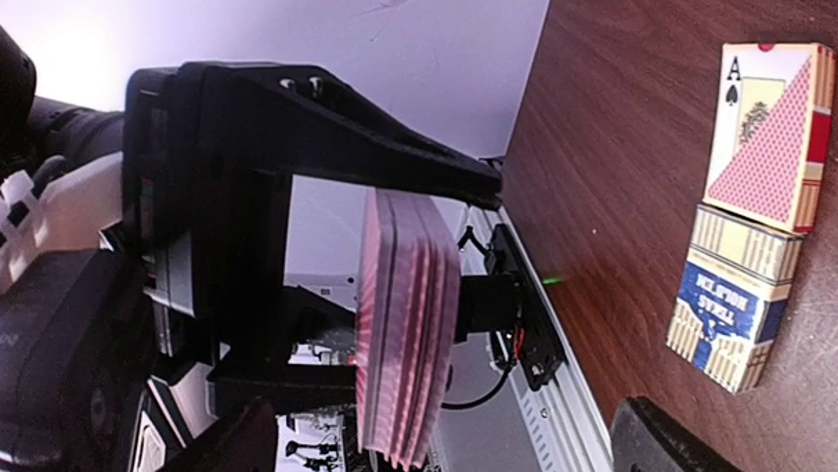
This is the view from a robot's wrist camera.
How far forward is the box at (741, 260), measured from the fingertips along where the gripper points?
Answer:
0.111 meters
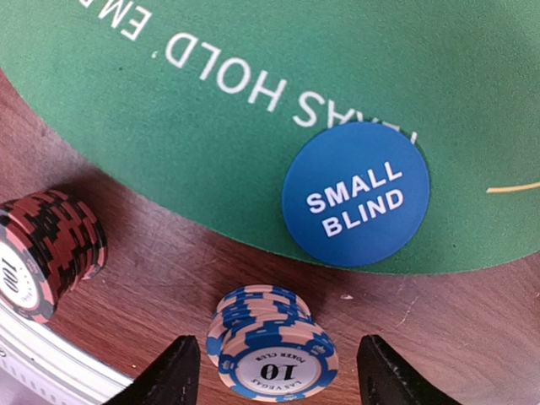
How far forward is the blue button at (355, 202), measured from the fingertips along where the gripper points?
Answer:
0.016 meters
